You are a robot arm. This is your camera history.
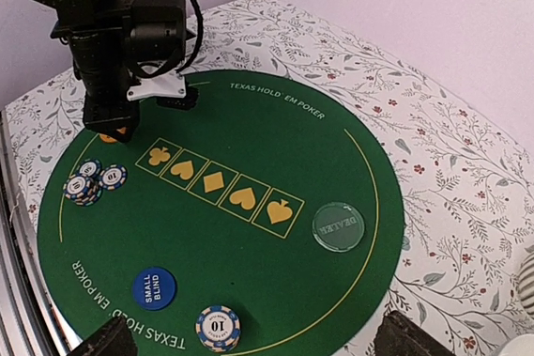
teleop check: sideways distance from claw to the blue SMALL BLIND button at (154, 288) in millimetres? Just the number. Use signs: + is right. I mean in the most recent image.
-102
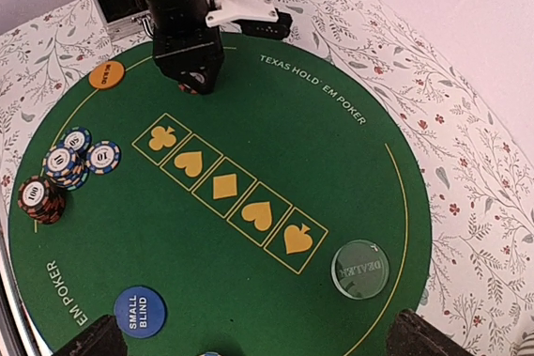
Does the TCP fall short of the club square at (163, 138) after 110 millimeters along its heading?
yes
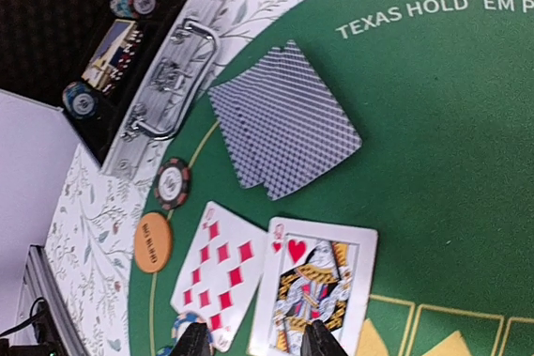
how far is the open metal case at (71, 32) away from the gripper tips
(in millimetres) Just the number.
424
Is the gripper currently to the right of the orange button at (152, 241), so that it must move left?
yes
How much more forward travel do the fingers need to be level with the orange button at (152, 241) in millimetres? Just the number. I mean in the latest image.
133
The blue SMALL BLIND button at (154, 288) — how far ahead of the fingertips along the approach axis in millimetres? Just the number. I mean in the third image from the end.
167
